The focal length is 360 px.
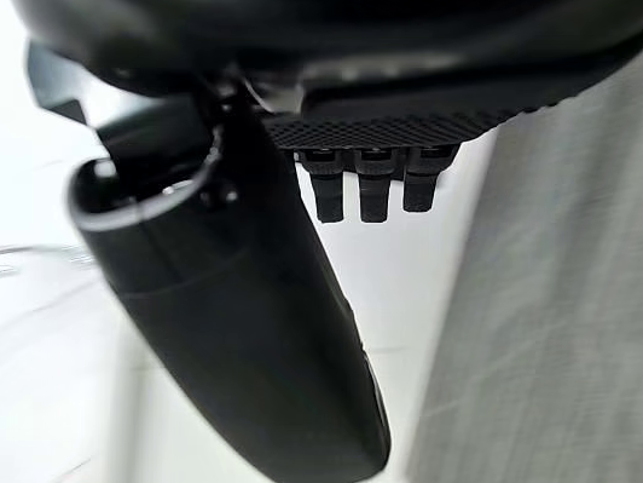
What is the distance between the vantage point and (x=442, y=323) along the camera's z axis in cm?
98.3

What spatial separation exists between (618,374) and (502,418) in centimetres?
27.8

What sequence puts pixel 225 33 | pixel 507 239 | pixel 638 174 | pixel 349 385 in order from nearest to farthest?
pixel 225 33 → pixel 349 385 → pixel 638 174 → pixel 507 239

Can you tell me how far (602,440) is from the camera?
59.2cm

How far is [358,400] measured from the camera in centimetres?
7.0

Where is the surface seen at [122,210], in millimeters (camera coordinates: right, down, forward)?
(-26, -4, 50)

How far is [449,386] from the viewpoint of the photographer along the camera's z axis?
3.058 ft

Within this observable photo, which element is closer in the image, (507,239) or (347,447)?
(347,447)

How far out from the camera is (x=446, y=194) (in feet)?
2.940

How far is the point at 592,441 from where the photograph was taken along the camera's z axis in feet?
1.990

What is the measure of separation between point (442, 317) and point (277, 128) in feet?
3.300

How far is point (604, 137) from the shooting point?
64.2 centimetres

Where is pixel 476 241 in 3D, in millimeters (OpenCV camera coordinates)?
(393, 0, 900)

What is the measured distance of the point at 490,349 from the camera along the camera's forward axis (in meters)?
0.828

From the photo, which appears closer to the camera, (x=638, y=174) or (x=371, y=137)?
(x=371, y=137)

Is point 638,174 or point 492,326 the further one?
point 492,326

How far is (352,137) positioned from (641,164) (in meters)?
0.746

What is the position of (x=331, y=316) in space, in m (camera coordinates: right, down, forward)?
(0.002, 0.013, 0.065)

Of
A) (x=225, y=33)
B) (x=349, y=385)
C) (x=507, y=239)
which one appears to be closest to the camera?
(x=225, y=33)

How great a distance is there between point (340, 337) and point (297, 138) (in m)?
0.041

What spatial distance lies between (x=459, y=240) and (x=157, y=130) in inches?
38.43

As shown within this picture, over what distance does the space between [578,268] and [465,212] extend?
0.318 m

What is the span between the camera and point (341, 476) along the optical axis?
0.073 meters
